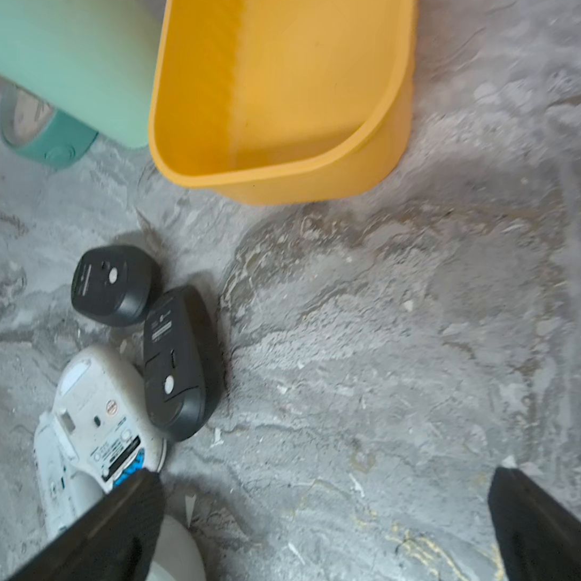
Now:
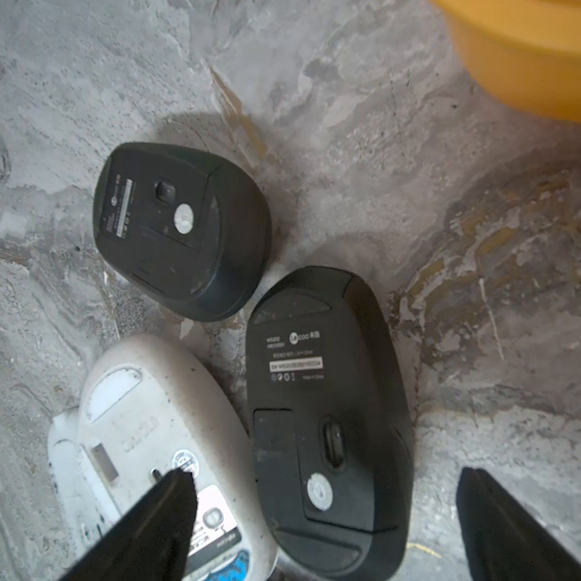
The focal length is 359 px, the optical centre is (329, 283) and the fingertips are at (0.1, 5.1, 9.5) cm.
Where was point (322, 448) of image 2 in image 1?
[171, 363]
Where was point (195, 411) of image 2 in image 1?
[118, 376]
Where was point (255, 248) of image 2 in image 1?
[146, 284]
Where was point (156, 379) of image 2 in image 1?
[98, 362]
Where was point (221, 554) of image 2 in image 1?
[129, 455]
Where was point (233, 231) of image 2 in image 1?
[134, 275]
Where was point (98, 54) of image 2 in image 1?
[82, 212]
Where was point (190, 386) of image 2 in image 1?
[117, 365]
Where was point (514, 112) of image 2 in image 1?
[252, 205]
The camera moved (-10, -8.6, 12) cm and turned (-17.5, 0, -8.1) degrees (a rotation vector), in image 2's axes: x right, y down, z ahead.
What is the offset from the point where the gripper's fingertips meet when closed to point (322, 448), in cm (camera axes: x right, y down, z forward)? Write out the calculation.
In image 1: (171, 363)
Lens distortion: small
Corrected for the turn = (171, 363) rotated by (17.5, 0, 8.1) degrees = (171, 230)
Parallax in y = 230 - 448 = -218 px
Pixels from centre = 230 - 283 = -53 px
Depth = (focal length * move down - pixels from centre * move ahead) / parallax = (359 * (-8.6) - (-53) * 12) / (-218) = (-3087.4 - (-636)) / (-218) = -2451.4 / (-218) = 11.2 cm
Right of the camera: about -0.2 cm
Down from the camera: about 4.8 cm
Offset = (right, down, depth) - fingertips = (-0.2, 4.8, 11.2) - (0.1, 5.1, 9.5) = (-0.3, -0.3, 1.7) cm
Between the fingers? no
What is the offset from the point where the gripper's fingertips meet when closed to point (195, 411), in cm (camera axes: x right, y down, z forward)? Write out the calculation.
In image 1: (118, 376)
Lens distortion: small
Corrected for the turn = (118, 376) rotated by (17.5, 0, 8.1) degrees = (119, 235)
Parallax in y = 235 - 411 = -176 px
Pixels from centre = 235 - 283 = -48 px
Depth = (focal length * move down - pixels from centre * move ahead) / parallax = (359 * (-8.6) - (-48) * 12) / (-176) = (-3087.4 - (-576)) / (-176) = -2511.4 / (-176) = 14.3 cm
Right of the camera: about -5.3 cm
Down from the camera: about 4.8 cm
Offset = (right, down, depth) - fingertips = (-5.3, 4.8, 14.3) - (0.1, 5.1, 9.5) = (-5.4, -0.3, 4.8) cm
Between the fingers? no
